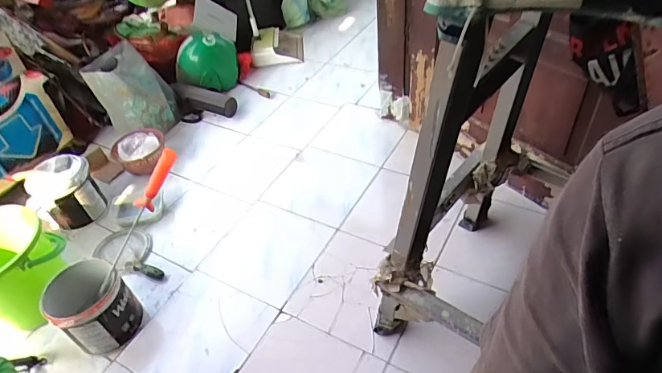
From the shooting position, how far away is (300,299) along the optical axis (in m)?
1.154

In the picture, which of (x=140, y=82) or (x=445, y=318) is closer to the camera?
(x=445, y=318)

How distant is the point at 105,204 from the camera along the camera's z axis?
1.597m

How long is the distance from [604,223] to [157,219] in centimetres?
147.5

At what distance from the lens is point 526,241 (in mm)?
1205

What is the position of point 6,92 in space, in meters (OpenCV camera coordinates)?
(-1.216, -0.351, 1.689)

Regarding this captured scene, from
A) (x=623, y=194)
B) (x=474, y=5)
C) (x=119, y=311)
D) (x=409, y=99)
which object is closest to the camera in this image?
(x=623, y=194)

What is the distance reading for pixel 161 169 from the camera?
3.193ft

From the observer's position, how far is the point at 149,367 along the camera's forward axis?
1.100m

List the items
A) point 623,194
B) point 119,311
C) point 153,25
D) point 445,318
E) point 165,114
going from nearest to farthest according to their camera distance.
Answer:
point 623,194, point 445,318, point 119,311, point 165,114, point 153,25

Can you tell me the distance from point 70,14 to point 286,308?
5.406 feet

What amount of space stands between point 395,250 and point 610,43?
562mm

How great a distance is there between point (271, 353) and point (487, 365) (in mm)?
854

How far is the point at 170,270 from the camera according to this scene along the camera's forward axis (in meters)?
1.334

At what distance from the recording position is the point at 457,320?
31.83 inches

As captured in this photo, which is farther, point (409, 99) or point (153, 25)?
point (153, 25)

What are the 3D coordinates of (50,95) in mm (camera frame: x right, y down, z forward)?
(-1123, -365, 1801)

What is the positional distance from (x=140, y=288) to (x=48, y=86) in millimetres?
1014

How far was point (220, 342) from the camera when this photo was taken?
1107mm

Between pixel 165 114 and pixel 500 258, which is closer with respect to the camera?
pixel 500 258

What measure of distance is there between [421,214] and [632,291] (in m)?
0.588

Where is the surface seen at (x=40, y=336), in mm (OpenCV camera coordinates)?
(-789, 407, 1223)

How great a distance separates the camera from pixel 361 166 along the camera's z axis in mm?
1606
